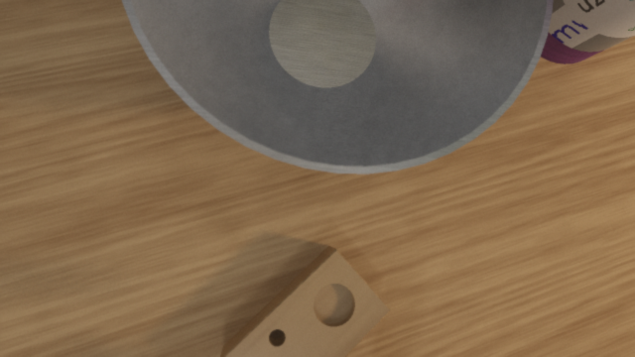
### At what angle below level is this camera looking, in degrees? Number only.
80

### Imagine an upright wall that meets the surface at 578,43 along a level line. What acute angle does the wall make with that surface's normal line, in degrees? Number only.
90

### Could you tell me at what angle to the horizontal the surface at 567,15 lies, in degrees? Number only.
90

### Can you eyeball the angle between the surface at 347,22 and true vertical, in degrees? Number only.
90

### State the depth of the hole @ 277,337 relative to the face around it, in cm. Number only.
1

